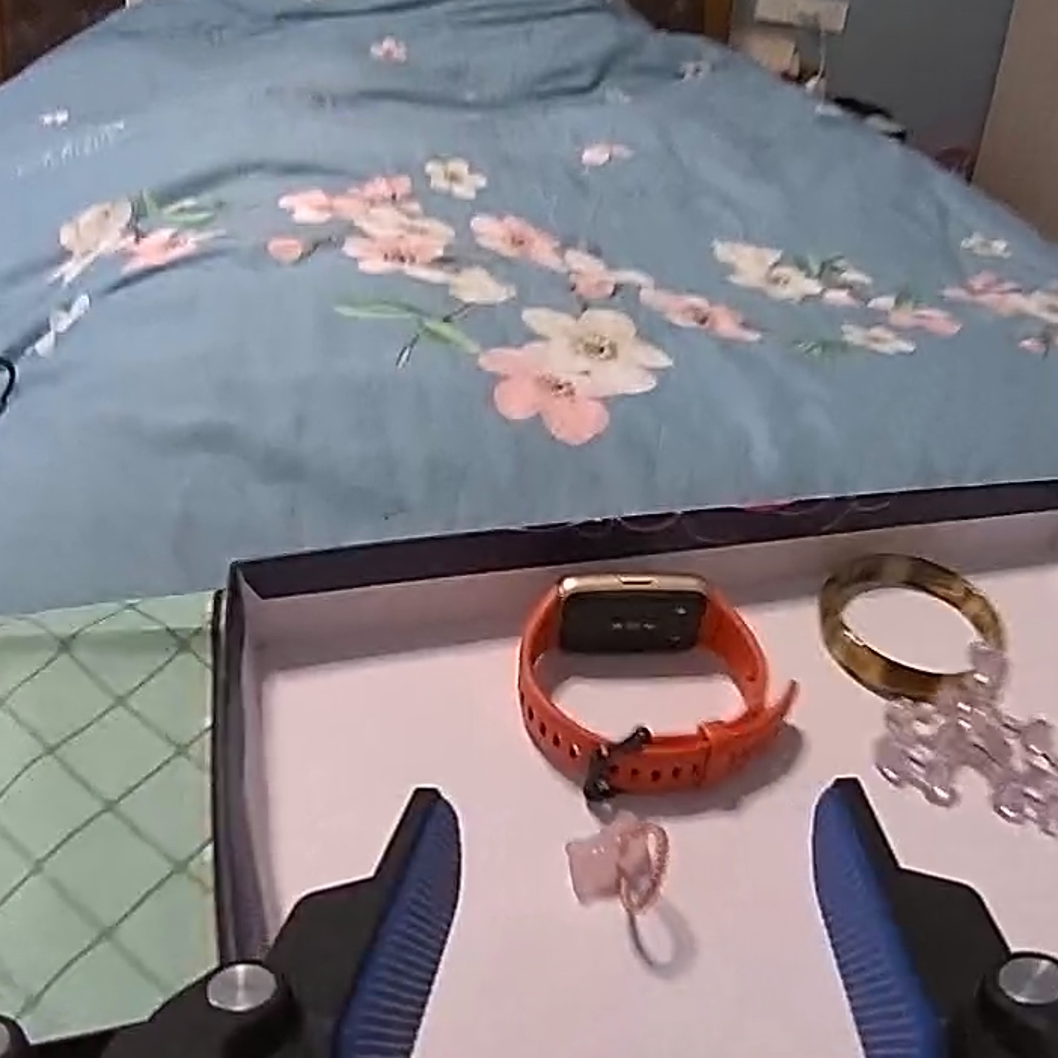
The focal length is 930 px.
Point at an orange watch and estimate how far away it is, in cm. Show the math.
Location: (620, 609)
Opposite edges: (554, 588), (727, 777)
Size in the image = √((727 - 554)² + (777 - 588)²) = 256 px
Real size ≈ 6.8 cm
Distance = focal length × real size / size in the image = 930 × 6.8 / 256 = 24.7 cm
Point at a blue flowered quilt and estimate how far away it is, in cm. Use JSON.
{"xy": [342, 262], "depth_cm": 55.1}
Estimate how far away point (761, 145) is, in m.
1.18
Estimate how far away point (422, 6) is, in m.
1.52
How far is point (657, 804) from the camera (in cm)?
22.6
